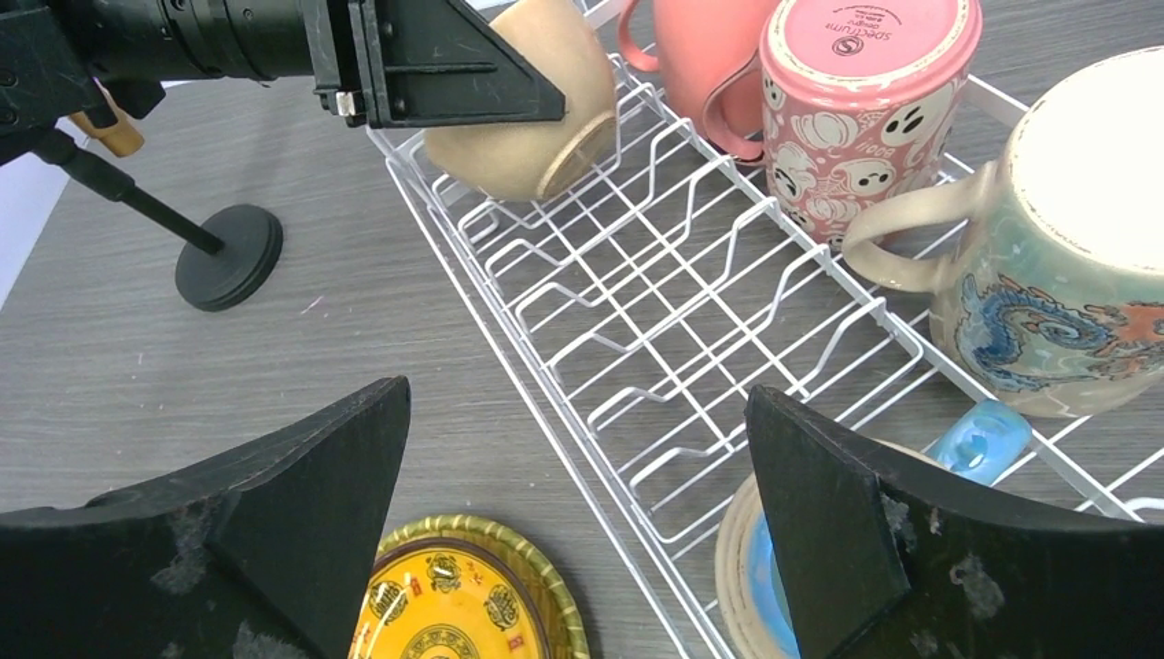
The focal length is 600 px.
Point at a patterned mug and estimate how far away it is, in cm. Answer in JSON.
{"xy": [866, 62], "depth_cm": 23.7}
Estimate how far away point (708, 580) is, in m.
0.325
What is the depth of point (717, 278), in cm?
38.1
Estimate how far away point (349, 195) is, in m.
0.544
